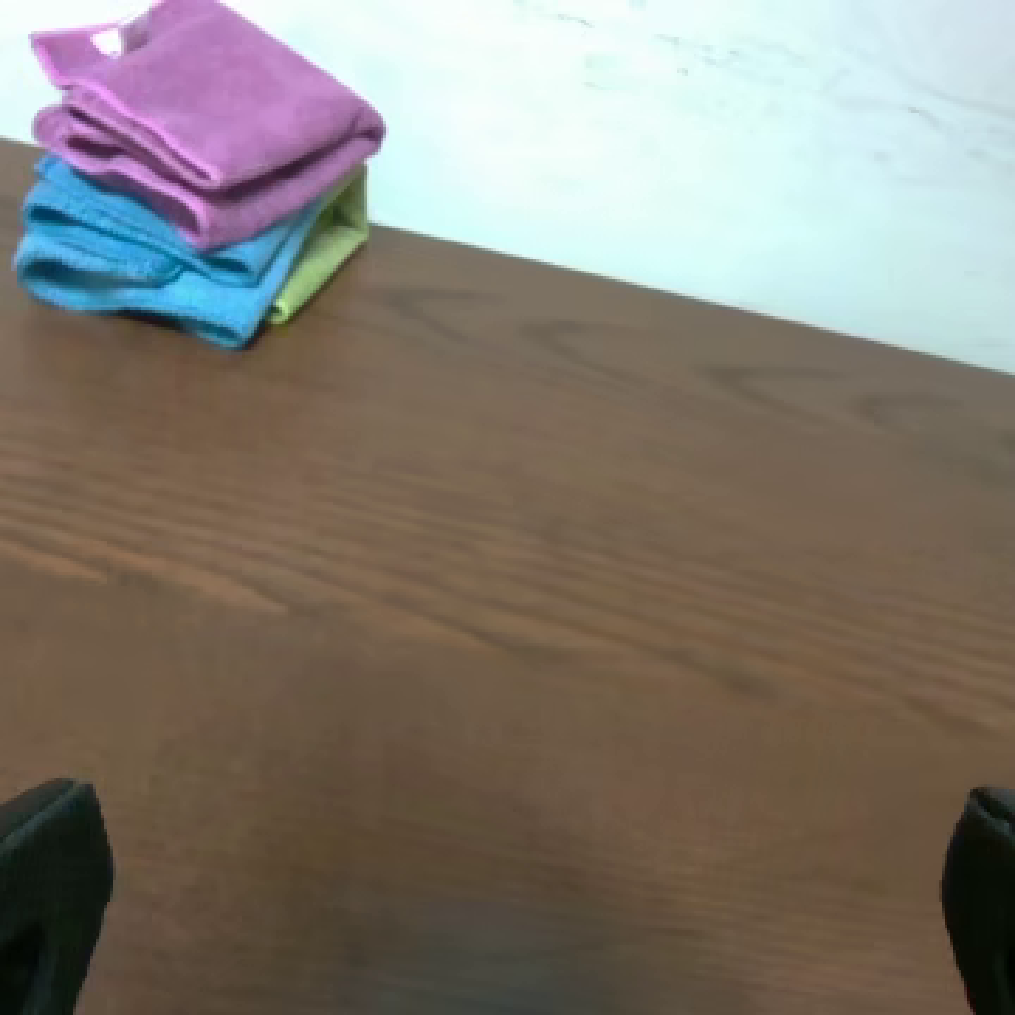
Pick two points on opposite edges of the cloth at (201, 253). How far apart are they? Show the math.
Real size ~ 12.6 cm
Endpoints: (21, 245), (300, 258)
Apparent size = sqrt((300 - 21)**2 + (258 - 245)**2) = 279 px
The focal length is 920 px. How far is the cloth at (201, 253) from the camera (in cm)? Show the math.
Distance = focal length * real size / apparent size = 920 * 12.6 / 279 = 41.5 cm
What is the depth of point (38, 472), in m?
0.345
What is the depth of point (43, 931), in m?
0.084
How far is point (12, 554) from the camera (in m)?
0.312
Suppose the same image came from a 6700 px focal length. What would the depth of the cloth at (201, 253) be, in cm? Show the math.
Distance = focal length * real size / apparent size = 6700 * 12.6 / 279 = 302.6 cm
